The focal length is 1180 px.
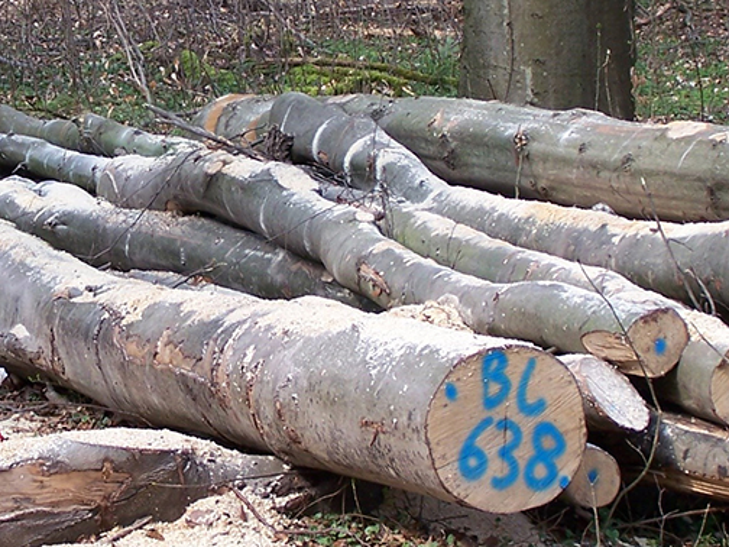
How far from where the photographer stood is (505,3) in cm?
736

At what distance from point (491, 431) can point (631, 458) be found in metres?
0.78

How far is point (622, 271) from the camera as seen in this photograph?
4406mm

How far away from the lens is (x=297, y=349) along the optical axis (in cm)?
361

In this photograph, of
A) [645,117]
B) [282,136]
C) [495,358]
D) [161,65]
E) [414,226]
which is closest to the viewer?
[495,358]

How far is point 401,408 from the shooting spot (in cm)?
313

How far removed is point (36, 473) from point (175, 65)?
9.06m

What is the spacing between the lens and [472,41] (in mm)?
7757

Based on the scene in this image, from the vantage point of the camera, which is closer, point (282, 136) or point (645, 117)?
point (282, 136)

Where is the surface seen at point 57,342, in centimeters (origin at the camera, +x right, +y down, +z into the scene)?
(-126, 28, 488)

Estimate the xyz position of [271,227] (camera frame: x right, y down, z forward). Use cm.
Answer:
(-43, -21, 547)

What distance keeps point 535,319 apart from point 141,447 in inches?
52.3

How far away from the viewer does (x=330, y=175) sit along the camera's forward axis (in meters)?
6.00

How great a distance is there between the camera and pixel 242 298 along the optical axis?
14.2ft

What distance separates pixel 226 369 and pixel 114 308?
903mm

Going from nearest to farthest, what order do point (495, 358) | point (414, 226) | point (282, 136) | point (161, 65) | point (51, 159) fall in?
point (495, 358)
point (414, 226)
point (282, 136)
point (51, 159)
point (161, 65)

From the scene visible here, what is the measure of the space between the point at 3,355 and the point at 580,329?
2.78m

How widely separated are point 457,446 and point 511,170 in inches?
117

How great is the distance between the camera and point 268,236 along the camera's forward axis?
5.53 meters

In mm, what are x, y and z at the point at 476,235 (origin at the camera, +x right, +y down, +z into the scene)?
(456, -156, 4776)

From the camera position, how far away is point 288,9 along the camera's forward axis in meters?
13.4

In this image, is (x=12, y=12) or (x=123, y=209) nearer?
(x=123, y=209)

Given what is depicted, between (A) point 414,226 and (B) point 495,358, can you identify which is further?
(A) point 414,226
